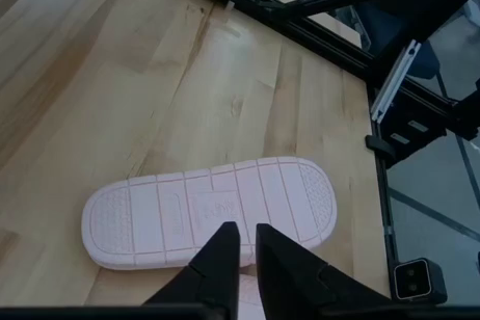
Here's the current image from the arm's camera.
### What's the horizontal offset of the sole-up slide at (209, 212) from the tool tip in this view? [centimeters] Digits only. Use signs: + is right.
-1.7

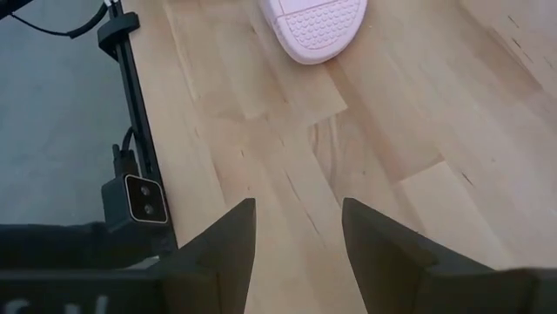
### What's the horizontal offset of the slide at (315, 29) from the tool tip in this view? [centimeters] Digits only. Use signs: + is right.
2.2

